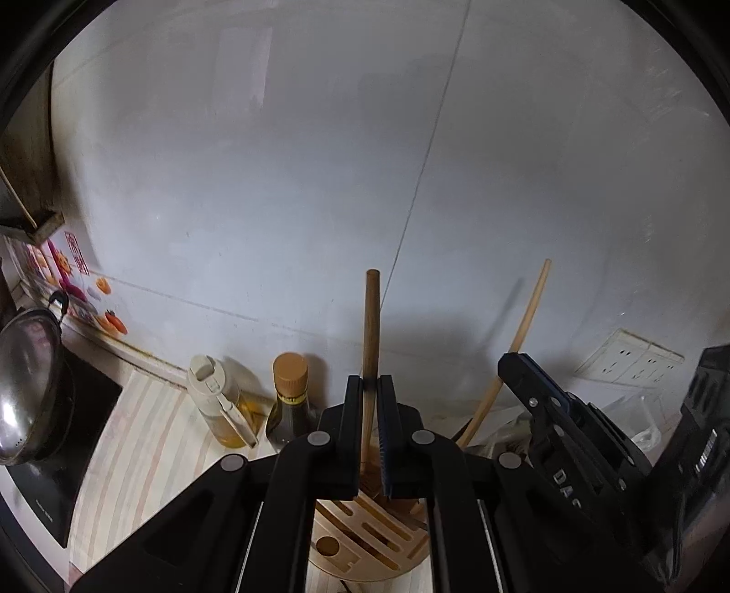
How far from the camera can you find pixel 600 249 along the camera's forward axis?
0.507 feet

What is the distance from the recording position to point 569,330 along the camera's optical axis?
0.213m

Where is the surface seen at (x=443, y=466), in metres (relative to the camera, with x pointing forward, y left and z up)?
(0.064, -0.021, -0.042)

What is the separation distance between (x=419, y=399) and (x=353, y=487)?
0.265 metres

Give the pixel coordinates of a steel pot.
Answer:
(28, 383)

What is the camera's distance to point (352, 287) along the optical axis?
0.218 metres

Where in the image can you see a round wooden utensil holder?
(365, 534)

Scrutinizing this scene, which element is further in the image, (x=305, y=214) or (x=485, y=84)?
(x=305, y=214)

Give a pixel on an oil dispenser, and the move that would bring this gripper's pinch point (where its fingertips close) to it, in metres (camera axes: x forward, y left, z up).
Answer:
(215,402), offset (0.141, 0.170, -0.071)

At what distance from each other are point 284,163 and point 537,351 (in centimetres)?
27.3

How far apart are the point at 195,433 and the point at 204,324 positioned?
0.224m

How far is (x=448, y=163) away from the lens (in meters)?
0.144

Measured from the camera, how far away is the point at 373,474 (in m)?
0.223

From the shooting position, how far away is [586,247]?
0.517ft

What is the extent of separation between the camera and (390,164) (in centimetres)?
15.0

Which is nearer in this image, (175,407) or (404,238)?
(404,238)

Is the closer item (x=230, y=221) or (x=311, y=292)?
(x=230, y=221)

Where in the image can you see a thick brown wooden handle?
[371,329]

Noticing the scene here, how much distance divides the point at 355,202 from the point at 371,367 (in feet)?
0.341

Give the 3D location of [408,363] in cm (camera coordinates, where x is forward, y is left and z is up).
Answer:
(27.3, -4.2, -5.4)

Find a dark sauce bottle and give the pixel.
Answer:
(290,402)

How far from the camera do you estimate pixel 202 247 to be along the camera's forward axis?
0.210 meters
